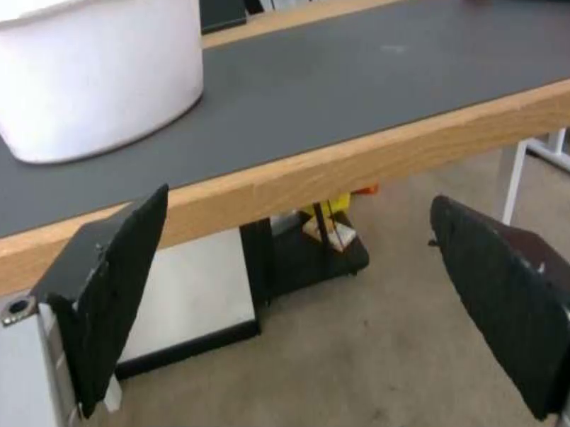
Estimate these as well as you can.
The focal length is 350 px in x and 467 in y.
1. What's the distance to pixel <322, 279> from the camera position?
49.6in
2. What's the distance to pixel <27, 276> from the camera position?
8.6in
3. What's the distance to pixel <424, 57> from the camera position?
13.9in
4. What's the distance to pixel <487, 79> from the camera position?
11.4in
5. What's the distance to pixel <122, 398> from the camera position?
43.6in
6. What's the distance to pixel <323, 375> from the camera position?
40.8in
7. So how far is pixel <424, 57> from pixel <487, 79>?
3.0in
